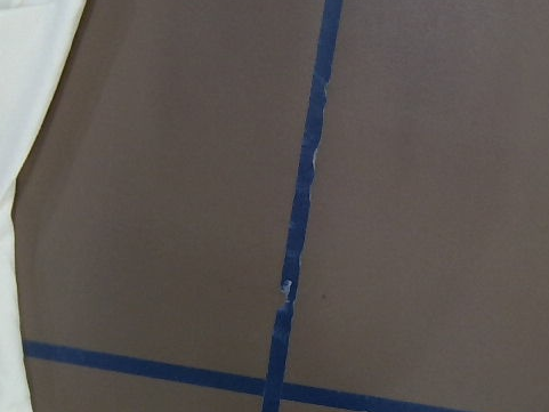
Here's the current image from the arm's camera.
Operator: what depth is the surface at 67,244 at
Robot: About 31.9 centimetres
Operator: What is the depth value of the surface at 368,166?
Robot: About 29.8 centimetres
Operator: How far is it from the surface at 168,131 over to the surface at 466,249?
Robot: About 18.4 centimetres
